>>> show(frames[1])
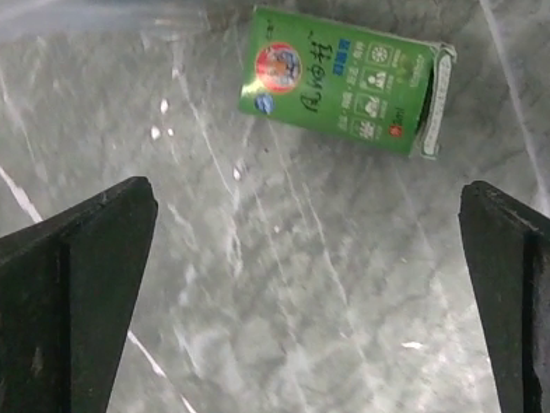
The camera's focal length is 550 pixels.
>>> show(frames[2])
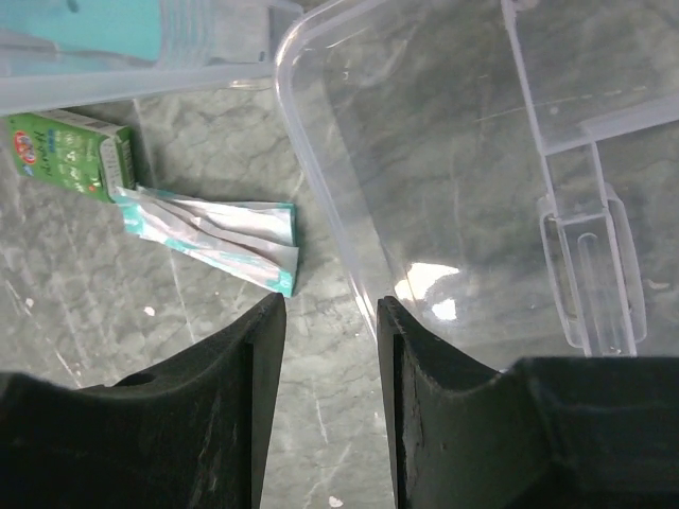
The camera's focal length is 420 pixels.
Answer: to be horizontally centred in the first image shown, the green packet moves left.
